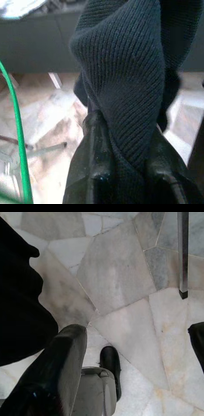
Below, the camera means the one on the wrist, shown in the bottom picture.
<question>How far does the rack seen at (183, 253) lie from the point of view of this shot? I need it in millimetres. Leave out the unit.</question>
<answer>544</answer>
<question>What's the depth of point (134, 308) in this frame? I need it in millimetres. Leave out the unit.</question>
<answer>623</answer>
<question>Is point (133, 319) at less than 2000 mm from the camera?</question>
<answer>yes</answer>
